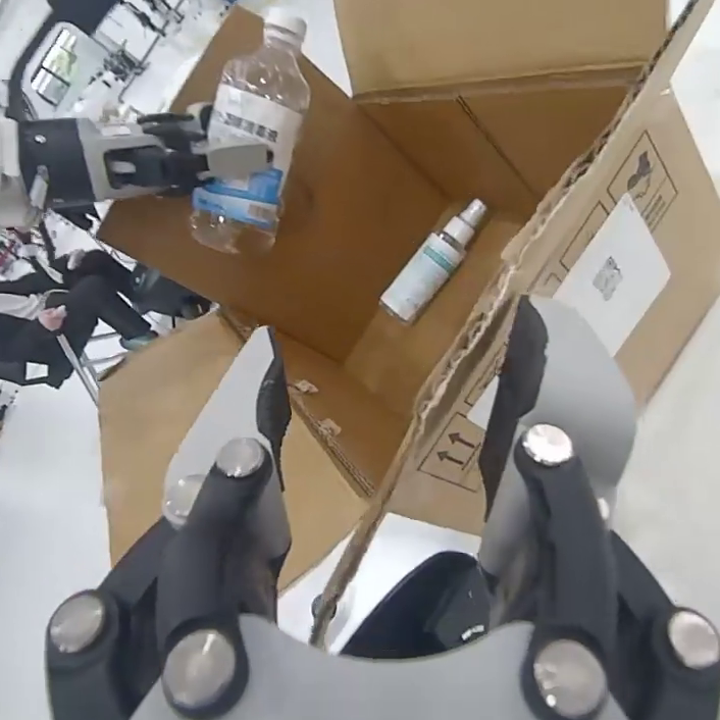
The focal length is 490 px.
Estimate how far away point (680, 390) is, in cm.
30.0
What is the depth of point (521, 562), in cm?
7.7
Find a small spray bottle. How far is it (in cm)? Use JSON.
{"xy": [434, 264], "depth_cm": 46.0}
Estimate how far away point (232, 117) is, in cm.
34.4
